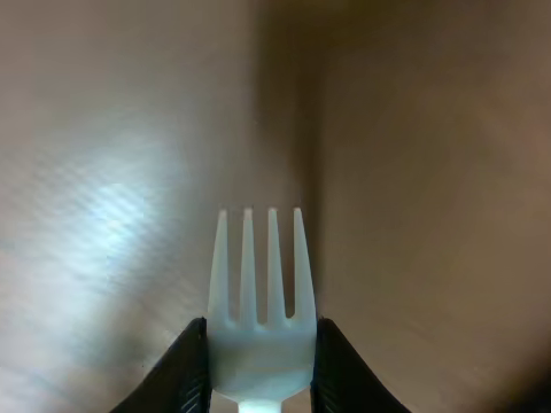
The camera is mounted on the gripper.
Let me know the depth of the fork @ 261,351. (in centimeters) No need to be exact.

9 centimeters.

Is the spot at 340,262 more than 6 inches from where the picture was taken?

Yes.

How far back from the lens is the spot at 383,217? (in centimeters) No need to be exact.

21 centimeters.

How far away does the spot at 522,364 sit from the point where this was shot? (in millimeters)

258 millimeters.

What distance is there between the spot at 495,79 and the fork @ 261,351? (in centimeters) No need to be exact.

18 centimeters.

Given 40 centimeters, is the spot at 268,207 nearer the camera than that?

Yes.

